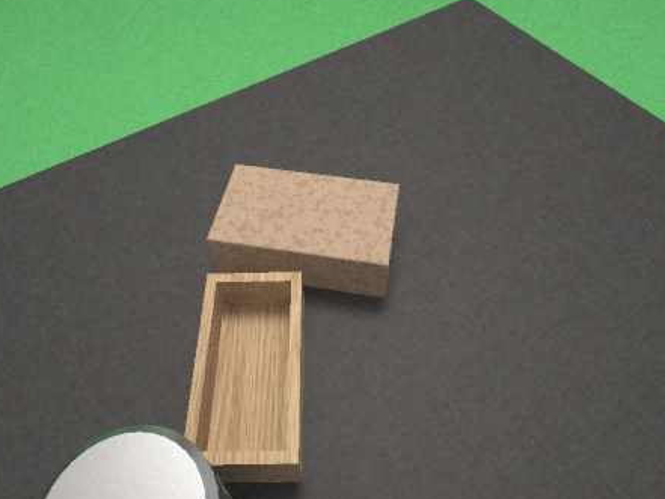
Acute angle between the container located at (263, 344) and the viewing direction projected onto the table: 0 deg
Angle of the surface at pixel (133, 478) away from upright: 90 deg
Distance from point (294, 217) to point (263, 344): 8.4 cm
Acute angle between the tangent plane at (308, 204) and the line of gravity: 90 deg
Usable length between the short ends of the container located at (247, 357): 10.0 cm
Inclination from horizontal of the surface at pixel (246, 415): 0 deg
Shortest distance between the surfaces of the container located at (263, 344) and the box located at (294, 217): 1.1 cm
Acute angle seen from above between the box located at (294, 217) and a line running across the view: 10 deg
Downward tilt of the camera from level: 55 deg
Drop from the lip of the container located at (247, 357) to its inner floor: 2.9 cm
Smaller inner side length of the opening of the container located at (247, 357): 4.7 cm
